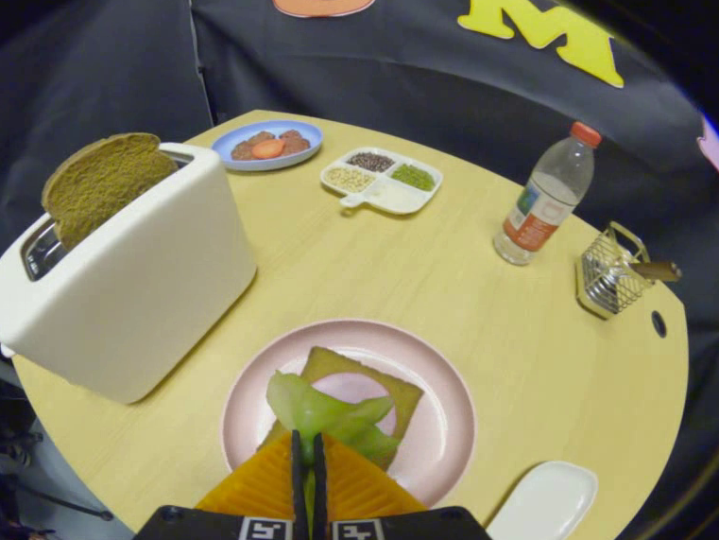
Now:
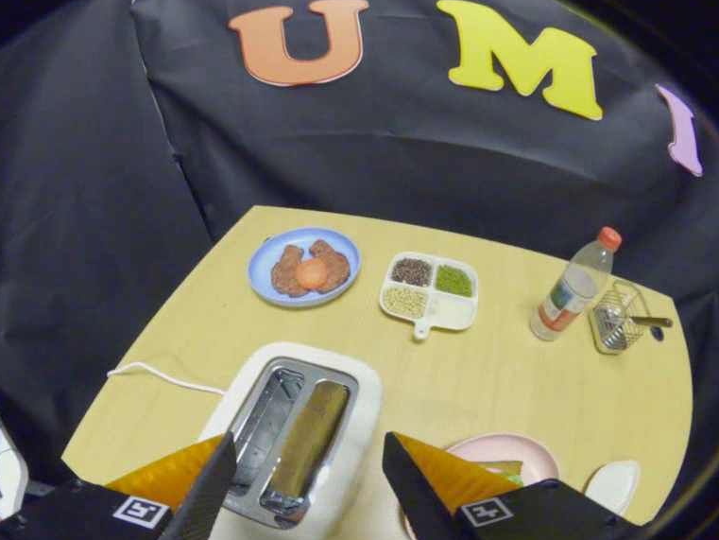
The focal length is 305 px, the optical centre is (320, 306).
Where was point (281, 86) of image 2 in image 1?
[300, 17]
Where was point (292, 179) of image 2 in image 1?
[298, 92]
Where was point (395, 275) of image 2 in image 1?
[350, 160]
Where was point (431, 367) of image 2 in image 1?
[349, 241]
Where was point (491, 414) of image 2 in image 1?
[403, 309]
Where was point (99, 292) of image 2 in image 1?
hidden
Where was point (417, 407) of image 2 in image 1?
[312, 277]
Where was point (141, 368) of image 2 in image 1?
hidden
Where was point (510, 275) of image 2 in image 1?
[488, 198]
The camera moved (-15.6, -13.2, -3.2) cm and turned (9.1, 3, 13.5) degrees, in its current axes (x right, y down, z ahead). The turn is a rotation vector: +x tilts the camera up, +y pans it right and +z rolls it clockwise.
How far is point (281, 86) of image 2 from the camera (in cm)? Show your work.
Match in image 1: (300, 17)
Lens distortion: too large to triangulate
Estimated depth ≈ 49.6 cm
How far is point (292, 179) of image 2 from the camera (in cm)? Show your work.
Match in image 1: (298, 92)
Lens distortion: too large to triangulate
Estimated depth ≈ 71.6 cm
